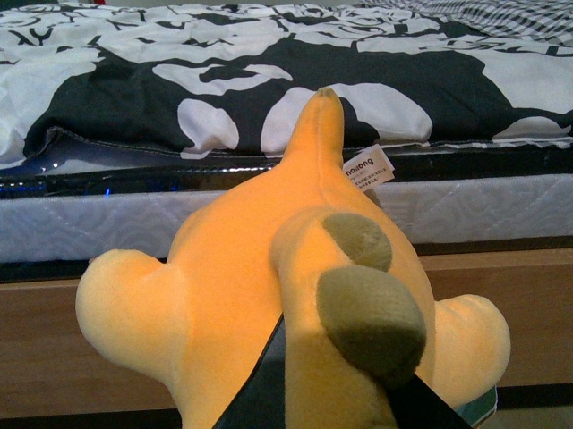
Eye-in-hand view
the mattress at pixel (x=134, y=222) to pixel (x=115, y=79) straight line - 11.7 cm
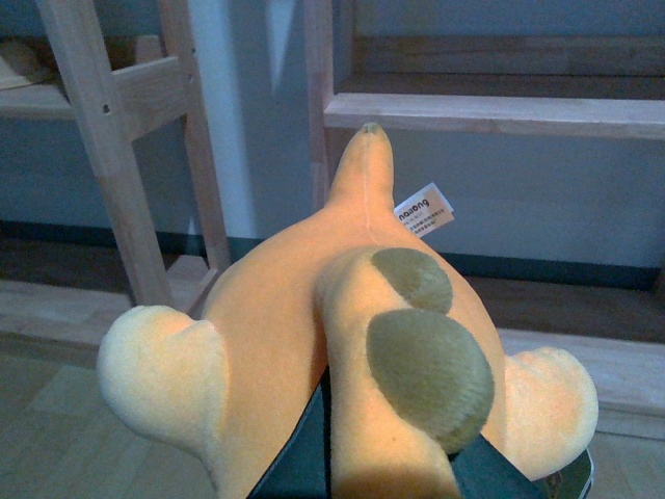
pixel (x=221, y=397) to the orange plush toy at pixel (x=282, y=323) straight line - 2.8 cm
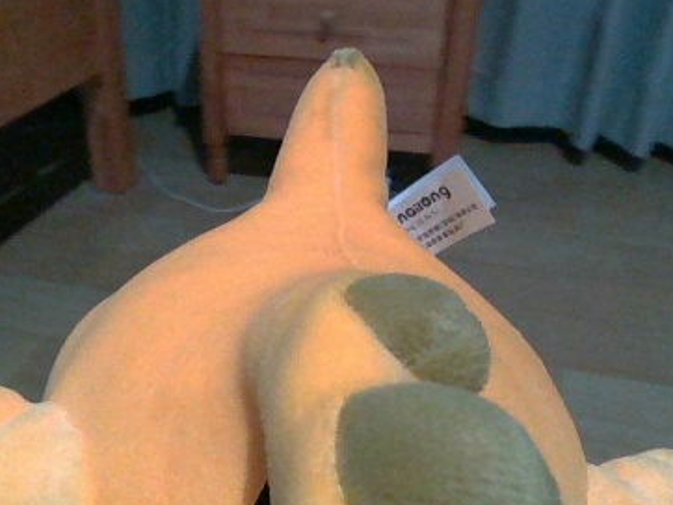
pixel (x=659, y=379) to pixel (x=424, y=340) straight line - 95.6 cm
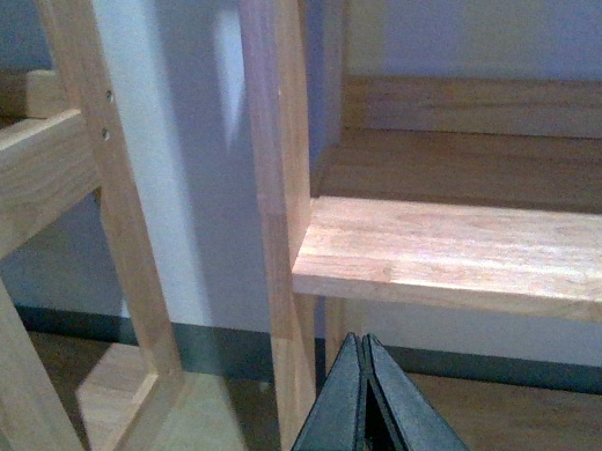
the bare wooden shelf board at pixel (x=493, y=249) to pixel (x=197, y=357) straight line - 65.9 cm
